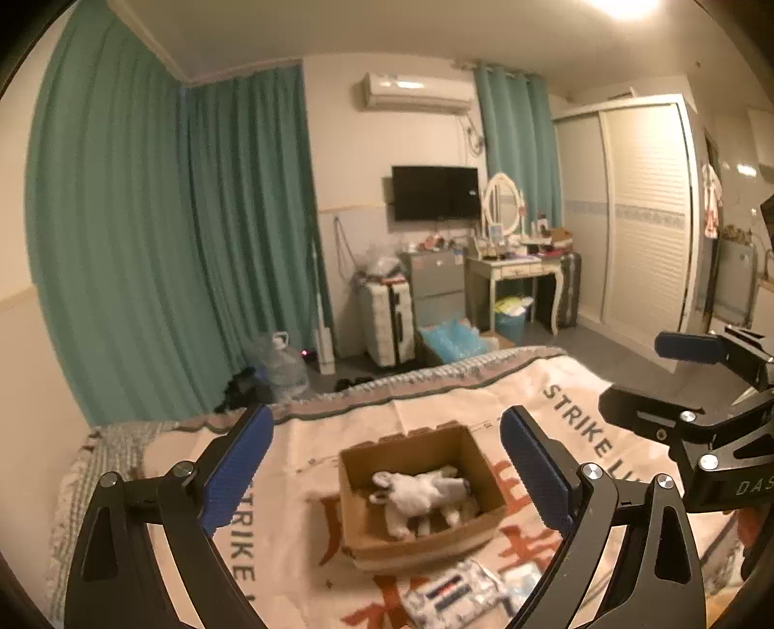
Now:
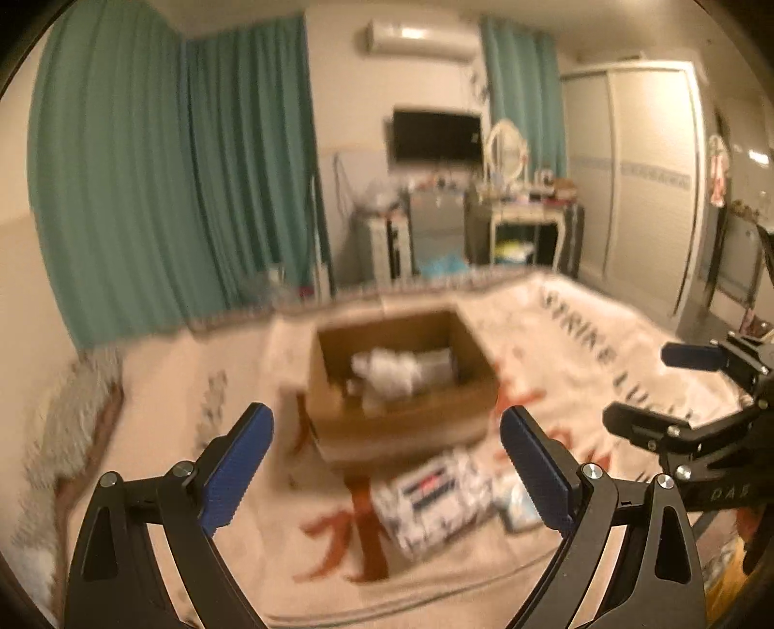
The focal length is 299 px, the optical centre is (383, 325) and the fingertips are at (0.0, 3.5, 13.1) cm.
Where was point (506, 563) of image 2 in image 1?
out of view
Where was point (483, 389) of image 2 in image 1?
[491, 515]
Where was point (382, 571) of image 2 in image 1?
out of view
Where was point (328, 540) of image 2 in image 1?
[364, 626]
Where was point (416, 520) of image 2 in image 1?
[439, 617]
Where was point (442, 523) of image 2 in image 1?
[458, 618]
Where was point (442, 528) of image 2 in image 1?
[459, 621]
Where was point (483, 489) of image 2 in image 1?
[490, 590]
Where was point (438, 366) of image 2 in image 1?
[452, 484]
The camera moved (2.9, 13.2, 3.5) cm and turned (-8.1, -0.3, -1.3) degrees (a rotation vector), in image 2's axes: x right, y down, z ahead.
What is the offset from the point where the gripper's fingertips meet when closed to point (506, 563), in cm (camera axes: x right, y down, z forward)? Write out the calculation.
In image 1: out of view, so can't triangulate
Depth by eye ≈ 20.4 cm
Right of the camera ≈ 12.0 cm
Down from the camera ≈ 23.4 cm
Offset = (right, down, depth) - fingertips = (12.0, 23.4, 20.4) - (0.0, 3.5, 13.1) = (12.0, 19.9, 7.3) cm
Between the fingers? no
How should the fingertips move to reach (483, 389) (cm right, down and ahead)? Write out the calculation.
In image 1: (491, 515)
Lens distortion: too large to triangulate
Depth by eye ≈ 29.6 cm
Right of the camera ≈ 10.4 cm
Down from the camera ≈ 6.7 cm
Offset = (right, down, depth) - fingertips = (10.4, 6.7, 29.6) - (0.0, 3.5, 13.1) = (10.4, 3.2, 16.5) cm
Between the fingers? no
